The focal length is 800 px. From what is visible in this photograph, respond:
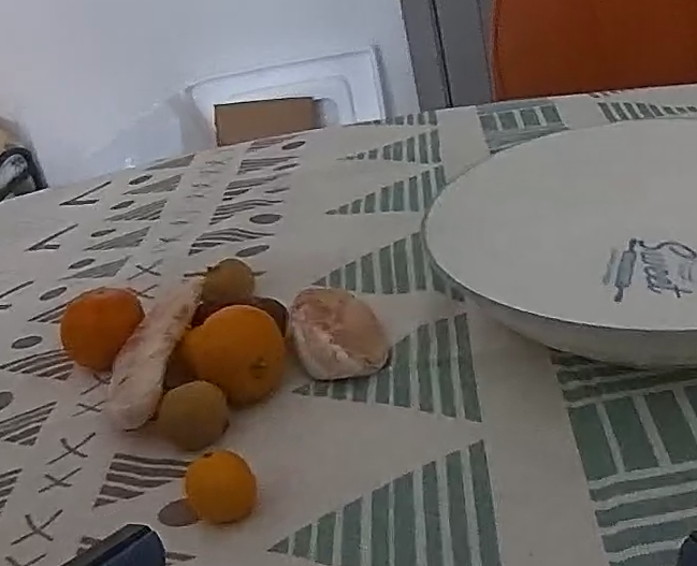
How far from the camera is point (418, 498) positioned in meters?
0.255

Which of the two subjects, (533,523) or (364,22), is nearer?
(533,523)

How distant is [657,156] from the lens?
39.0cm

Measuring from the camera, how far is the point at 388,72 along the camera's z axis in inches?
70.49

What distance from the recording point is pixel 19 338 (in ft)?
1.369

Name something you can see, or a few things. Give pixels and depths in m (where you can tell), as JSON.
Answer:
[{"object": "kumquat", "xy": [220, 485], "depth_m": 0.261}, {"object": "plate", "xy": [662, 320]}]

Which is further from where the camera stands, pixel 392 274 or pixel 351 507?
pixel 392 274

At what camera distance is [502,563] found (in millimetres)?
223

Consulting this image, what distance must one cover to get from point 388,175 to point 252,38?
140.3 cm

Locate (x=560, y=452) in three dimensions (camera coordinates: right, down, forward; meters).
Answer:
(0.071, 0.057, 0.259)

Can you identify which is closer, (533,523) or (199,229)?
(533,523)

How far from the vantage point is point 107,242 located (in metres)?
0.518

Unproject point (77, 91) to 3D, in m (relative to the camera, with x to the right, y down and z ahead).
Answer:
(-0.681, -0.483, 1.897)

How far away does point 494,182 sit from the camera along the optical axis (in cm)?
38.7

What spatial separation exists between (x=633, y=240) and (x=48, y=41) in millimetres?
1816

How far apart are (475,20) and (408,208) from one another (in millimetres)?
1383

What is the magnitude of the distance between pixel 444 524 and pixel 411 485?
22 millimetres

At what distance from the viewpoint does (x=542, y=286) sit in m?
0.339
